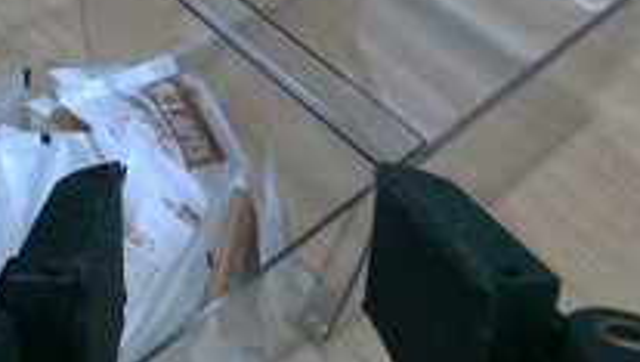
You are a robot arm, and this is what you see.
> Estimate the distance between the camera and the spot at pixel [616, 168]. I need it in mm. Format: JSON
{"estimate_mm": 337}
> Locate a divider and estimate the distance from the camera (mm). Format: JSON
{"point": [264, 60], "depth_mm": 190}
